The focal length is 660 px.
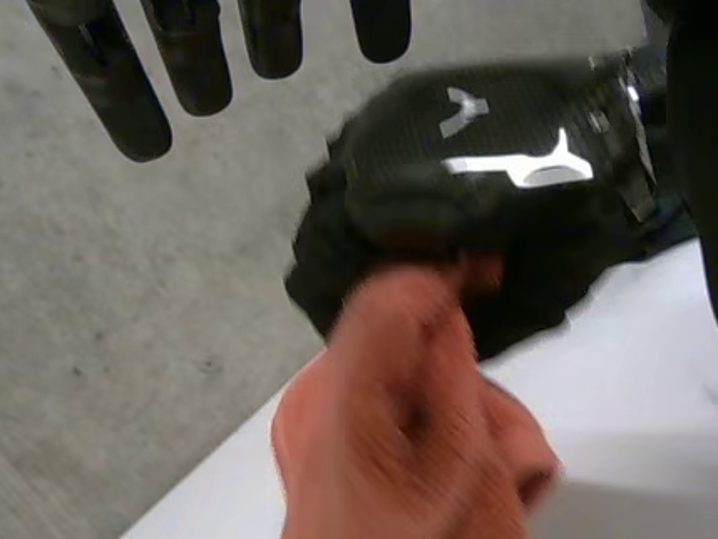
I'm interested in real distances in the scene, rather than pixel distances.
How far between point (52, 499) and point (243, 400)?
21.2 cm

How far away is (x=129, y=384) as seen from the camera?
0.661 meters

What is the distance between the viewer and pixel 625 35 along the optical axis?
4.853 feet

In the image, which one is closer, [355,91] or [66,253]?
[66,253]

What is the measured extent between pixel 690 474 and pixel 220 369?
514 mm

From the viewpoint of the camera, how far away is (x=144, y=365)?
2.210 feet

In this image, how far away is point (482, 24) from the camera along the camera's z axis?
112.9 centimetres

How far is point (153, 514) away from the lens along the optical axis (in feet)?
2.096

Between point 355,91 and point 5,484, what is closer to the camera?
point 5,484

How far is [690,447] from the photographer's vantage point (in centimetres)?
34.7

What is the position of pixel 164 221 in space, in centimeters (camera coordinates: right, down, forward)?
(-20.4, -5.0, 71.2)

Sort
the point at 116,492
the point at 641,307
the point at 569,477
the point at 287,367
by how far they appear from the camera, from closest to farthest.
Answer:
the point at 569,477 < the point at 641,307 < the point at 116,492 < the point at 287,367

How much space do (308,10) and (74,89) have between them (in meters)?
0.341

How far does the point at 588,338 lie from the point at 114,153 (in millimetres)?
496

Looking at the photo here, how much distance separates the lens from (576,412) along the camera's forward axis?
427mm

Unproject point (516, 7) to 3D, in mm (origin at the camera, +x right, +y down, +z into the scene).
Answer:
(287, -476, 1200)

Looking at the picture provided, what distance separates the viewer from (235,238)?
76.2cm

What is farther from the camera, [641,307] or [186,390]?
[186,390]

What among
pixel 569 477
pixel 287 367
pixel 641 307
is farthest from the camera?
pixel 287 367

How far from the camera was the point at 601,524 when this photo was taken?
33.0 cm

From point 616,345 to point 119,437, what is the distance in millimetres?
471

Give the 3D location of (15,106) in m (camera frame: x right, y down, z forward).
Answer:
(-0.317, -0.151, 0.634)

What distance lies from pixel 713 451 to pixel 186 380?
1.707ft
